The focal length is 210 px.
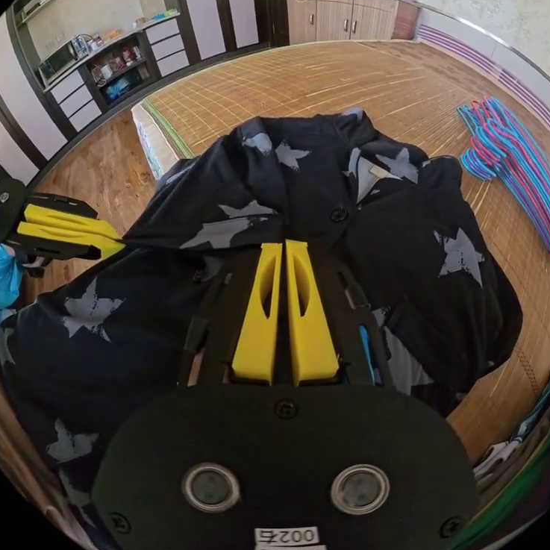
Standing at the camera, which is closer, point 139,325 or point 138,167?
point 139,325

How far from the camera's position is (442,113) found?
0.326 metres

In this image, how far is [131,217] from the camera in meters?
1.029

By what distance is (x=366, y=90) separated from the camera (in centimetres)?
36.5

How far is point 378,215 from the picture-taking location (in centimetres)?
22.1

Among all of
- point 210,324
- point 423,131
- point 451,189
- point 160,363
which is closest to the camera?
point 210,324

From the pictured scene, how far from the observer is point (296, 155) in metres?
0.275

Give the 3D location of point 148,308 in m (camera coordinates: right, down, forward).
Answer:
(-0.137, 0.039, 0.205)

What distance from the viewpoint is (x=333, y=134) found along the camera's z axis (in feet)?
0.923

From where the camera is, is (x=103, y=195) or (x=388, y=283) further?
(x=103, y=195)

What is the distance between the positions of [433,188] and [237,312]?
31.6 cm

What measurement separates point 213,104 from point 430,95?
644 mm

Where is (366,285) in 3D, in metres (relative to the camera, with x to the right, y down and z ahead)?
(0.095, 0.012, 0.204)

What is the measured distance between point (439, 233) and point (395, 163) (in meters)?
0.135

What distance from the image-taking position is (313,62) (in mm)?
451

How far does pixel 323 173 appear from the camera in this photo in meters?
0.254

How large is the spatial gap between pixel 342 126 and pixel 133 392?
1.534 ft

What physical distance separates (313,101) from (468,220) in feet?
1.281

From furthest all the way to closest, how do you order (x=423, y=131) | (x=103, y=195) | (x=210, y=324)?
(x=103, y=195) → (x=423, y=131) → (x=210, y=324)

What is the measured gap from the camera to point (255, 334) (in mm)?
72

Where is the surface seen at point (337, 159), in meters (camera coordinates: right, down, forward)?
(0.091, -0.167, 0.264)

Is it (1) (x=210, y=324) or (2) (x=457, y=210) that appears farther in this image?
(2) (x=457, y=210)
